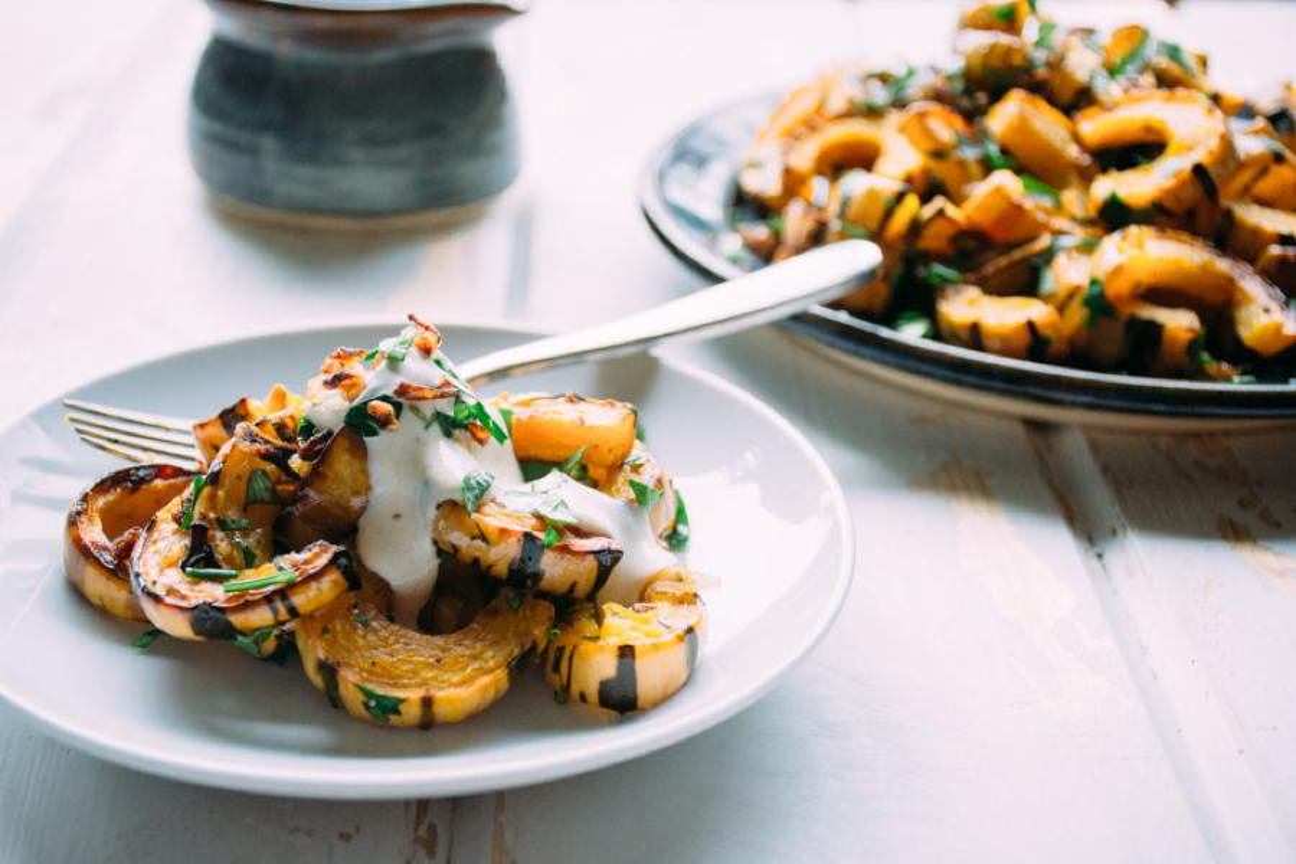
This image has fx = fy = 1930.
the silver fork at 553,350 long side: 22 centimeters
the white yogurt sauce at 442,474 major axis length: 8 centimeters
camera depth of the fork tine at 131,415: 48 centimeters
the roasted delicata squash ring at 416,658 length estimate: 5 centimeters
